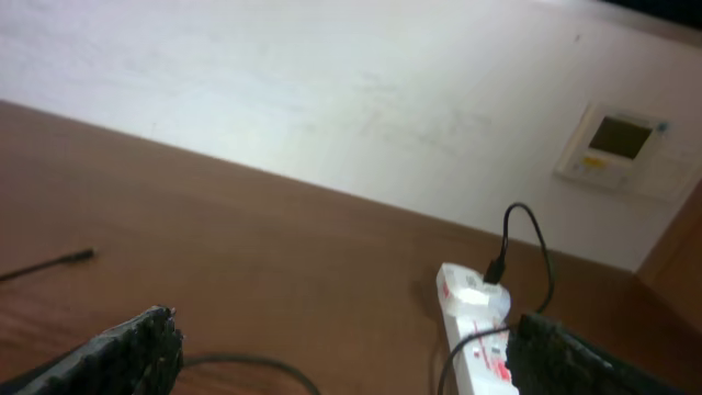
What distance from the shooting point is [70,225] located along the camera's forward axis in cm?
38.2

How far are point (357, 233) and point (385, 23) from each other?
1.029ft

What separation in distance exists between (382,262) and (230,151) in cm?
33.7

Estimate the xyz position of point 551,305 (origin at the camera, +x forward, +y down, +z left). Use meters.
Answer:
(0.485, 0.150, -0.279)

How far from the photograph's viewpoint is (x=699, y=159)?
56.8 centimetres

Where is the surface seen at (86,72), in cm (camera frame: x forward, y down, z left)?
(58.8, -20.6, 43.6)

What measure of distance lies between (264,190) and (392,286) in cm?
26.1

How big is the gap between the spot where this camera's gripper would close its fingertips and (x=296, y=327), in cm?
26.3

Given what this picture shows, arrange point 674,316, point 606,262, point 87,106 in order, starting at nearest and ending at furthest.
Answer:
point 674,316
point 87,106
point 606,262

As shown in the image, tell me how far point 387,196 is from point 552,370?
1.849 feet

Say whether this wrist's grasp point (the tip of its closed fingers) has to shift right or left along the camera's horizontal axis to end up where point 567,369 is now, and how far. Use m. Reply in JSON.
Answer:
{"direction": "right", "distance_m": 0.045}

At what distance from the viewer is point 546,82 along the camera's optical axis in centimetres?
54.4

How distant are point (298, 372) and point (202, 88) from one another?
0.48 metres

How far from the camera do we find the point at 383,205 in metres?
0.63

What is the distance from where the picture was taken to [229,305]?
34.0 centimetres

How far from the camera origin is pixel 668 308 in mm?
569

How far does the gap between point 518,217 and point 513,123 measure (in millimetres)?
174

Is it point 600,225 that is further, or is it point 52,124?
point 600,225

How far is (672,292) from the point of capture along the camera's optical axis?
584mm

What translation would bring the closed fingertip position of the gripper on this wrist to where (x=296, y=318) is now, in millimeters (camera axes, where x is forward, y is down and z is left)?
(251, 84, 49)

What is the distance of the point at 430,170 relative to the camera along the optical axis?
613mm

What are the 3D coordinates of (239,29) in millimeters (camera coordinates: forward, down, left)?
(544, -257, 166)

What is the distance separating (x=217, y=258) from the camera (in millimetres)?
396

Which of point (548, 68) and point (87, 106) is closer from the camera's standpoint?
point (548, 68)

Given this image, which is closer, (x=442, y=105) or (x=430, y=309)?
(x=430, y=309)

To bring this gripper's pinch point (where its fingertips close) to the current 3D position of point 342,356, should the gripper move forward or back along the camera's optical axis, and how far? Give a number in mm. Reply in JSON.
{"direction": "forward", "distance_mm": 226}

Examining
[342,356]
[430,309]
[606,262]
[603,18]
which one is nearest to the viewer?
[342,356]
